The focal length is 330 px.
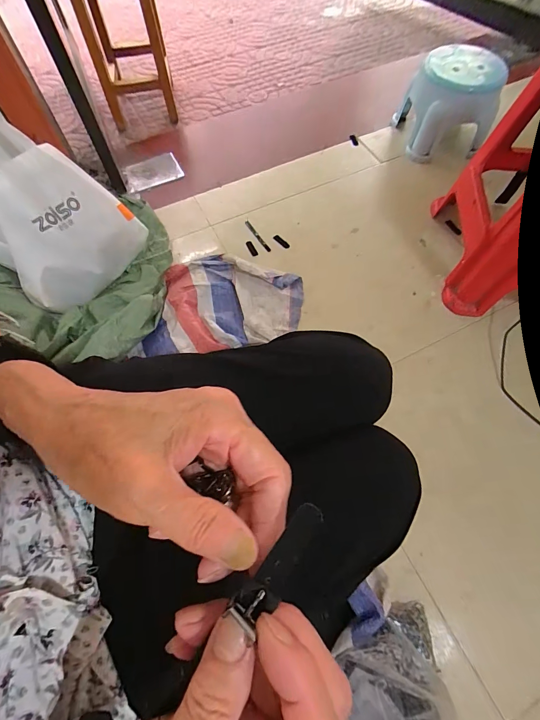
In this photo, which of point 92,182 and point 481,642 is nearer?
point 481,642

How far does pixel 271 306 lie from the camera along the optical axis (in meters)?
0.851

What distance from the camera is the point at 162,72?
37.97 inches

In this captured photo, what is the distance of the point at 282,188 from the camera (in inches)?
39.74

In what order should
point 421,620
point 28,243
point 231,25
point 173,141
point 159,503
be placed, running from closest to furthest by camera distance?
point 159,503 < point 421,620 < point 28,243 < point 173,141 < point 231,25

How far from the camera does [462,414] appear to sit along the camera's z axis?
0.715 metres

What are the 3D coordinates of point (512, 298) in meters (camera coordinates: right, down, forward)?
(0.606, -0.154, 0.845)

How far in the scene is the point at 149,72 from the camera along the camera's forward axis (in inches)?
47.24

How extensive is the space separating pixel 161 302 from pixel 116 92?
80.7 cm

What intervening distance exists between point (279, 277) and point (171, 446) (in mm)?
757

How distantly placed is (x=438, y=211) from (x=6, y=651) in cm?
116.1

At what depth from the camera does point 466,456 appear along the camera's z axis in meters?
0.666

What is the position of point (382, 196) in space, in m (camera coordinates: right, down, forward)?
(0.341, -0.498, 1.022)

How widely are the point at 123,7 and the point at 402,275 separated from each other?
1.623m

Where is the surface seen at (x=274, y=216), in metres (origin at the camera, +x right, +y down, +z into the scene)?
(0.012, -0.420, 0.979)

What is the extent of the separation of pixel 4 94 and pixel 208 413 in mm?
844

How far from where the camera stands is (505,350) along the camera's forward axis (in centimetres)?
77.9

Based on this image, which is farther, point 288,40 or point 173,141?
point 288,40

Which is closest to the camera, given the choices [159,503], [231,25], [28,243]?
[159,503]

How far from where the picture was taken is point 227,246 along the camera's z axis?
94.5cm

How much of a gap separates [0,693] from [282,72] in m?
1.807

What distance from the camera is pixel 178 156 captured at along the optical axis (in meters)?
1.105
